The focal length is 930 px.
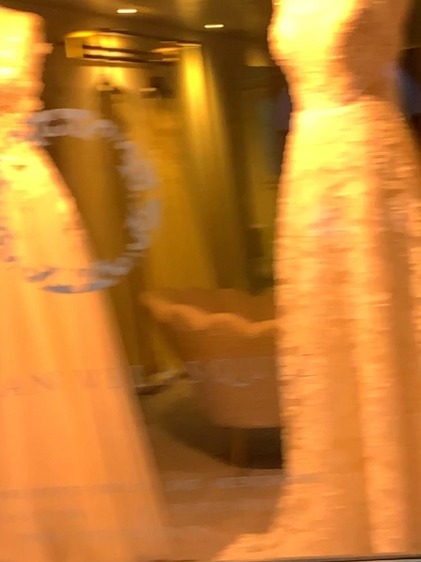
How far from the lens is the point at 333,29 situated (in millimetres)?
2267

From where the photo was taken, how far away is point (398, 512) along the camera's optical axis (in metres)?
2.33

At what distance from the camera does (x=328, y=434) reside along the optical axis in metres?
2.39

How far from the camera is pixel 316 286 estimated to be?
239 cm

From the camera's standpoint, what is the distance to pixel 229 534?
8.55 ft

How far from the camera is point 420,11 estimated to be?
449 cm

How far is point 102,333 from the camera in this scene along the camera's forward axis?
2.65 m

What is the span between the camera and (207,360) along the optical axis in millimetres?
3537

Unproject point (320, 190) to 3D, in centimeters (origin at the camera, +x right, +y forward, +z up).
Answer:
(28, 237, 23)

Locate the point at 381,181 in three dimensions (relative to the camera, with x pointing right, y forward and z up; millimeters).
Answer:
(420, 2284, 244)

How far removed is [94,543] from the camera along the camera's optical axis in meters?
2.35

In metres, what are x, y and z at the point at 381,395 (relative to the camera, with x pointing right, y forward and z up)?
(0.43, 2.33, -0.29)
